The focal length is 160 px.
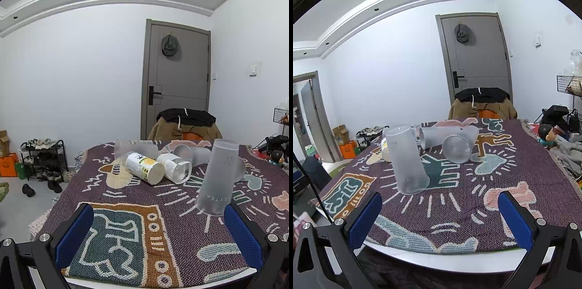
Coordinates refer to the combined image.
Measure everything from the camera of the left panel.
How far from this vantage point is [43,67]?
1577 mm

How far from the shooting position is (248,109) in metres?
1.178

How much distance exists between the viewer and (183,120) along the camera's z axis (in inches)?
51.28

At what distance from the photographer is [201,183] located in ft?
1.393

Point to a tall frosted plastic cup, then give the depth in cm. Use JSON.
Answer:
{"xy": [219, 176], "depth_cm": 27.6}

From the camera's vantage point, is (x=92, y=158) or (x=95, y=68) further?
(x=95, y=68)

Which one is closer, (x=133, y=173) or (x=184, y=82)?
(x=133, y=173)

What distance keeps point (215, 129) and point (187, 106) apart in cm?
83.0

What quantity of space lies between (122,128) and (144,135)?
0.302m

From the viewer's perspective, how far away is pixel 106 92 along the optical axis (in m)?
1.807

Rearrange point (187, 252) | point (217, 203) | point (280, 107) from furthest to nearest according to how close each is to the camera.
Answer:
1. point (280, 107)
2. point (217, 203)
3. point (187, 252)

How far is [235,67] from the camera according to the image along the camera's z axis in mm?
1300

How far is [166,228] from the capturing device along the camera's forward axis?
0.257 meters

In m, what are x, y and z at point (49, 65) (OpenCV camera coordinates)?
(-1.264, -1.055, 1.589)

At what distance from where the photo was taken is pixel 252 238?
0.057m

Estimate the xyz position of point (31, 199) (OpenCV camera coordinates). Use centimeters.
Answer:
(-133.6, 59.0, 138.9)

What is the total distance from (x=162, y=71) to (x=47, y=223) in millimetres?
1926

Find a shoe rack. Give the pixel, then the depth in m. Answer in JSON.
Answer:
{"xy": [42, 159], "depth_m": 1.713}

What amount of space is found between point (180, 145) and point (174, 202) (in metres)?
0.215
